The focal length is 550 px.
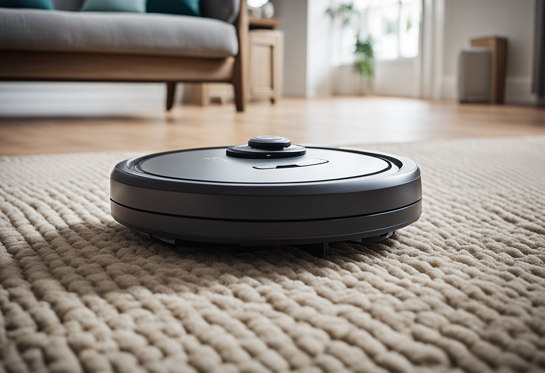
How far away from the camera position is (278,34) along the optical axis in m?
4.18

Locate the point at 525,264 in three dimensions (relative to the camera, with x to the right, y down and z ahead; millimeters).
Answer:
(202, 62, 439)

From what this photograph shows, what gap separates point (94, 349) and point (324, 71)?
6.58 meters

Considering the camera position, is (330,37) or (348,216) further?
(330,37)

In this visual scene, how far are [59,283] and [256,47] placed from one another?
3.78 meters

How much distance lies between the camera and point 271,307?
0.36 metres

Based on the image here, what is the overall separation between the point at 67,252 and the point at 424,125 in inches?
69.0

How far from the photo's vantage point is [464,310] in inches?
13.7

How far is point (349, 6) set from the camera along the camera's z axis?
20.2 ft

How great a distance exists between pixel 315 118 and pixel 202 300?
7.14 ft

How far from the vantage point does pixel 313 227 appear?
432mm

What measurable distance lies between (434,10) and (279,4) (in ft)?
6.96

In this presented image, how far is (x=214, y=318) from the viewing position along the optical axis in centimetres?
34

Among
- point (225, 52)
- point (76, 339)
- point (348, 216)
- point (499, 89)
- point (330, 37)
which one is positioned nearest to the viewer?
point (76, 339)

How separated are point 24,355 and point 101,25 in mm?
2089

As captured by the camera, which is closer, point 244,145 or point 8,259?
point 8,259

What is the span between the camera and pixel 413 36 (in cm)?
562

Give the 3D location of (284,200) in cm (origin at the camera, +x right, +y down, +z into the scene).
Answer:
(1, 1, 43)

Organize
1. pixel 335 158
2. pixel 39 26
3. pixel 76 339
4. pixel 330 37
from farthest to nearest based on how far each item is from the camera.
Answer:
1. pixel 330 37
2. pixel 39 26
3. pixel 335 158
4. pixel 76 339

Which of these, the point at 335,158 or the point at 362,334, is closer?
the point at 362,334

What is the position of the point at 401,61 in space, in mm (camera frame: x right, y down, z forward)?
(1379, -1327, 5857)

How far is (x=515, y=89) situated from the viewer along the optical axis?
4.40m

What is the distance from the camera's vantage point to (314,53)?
6.50 metres
